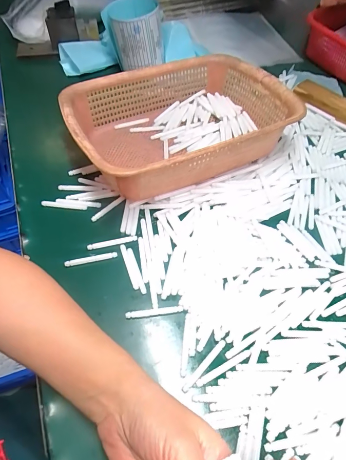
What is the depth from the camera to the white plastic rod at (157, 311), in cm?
31.0
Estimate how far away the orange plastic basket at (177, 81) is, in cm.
42.9
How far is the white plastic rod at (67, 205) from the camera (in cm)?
39.1
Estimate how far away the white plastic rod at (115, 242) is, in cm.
35.9
